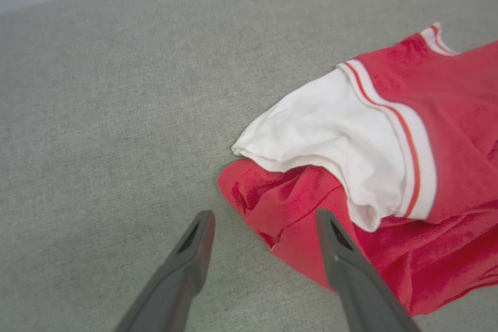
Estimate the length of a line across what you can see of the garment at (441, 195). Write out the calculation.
Physical size ≈ 20.3 cm
Edge pixels: (387, 47), (476, 288)
Size in pixels = sqrt((476 - 387)^2 + (288 - 47)^2) = 257 px
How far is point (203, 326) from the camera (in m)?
0.16
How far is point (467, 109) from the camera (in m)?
0.15
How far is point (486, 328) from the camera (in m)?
0.18
